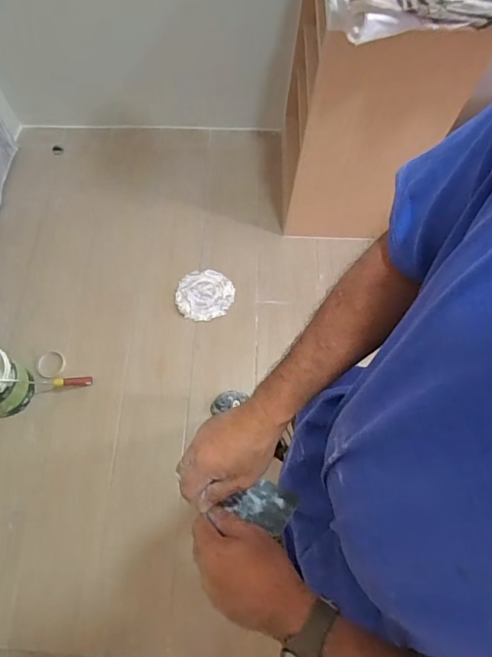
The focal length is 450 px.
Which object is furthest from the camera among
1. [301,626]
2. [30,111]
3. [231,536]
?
[30,111]

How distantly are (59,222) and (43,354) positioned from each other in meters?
0.531

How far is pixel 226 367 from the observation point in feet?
4.694

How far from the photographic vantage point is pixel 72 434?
4.210ft

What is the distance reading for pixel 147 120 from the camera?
5.671ft

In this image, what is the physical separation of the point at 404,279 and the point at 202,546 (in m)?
0.303

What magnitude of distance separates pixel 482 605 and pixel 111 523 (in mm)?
1141

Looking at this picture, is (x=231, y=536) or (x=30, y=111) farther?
(x=30, y=111)

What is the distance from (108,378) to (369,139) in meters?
0.997

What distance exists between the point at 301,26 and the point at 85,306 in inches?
44.77

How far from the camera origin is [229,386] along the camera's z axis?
140.8 centimetres

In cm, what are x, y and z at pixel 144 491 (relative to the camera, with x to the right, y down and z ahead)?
(-28.8, 44.3, 123.9)

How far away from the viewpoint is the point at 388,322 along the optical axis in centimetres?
42.0

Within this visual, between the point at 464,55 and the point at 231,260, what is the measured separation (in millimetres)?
896

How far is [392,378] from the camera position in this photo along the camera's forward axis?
30.6 cm

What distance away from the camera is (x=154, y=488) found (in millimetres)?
1243

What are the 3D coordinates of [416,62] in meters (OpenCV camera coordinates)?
(0.370, -0.588, 0.979)

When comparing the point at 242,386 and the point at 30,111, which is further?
the point at 30,111

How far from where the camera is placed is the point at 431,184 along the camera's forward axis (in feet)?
1.174

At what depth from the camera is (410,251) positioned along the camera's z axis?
378mm

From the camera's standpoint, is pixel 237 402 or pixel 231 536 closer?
pixel 231 536

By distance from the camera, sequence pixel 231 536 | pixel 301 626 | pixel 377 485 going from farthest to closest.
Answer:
pixel 231 536, pixel 301 626, pixel 377 485

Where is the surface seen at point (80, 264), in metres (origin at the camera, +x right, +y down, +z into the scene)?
(-0.594, -0.230, 1.514)
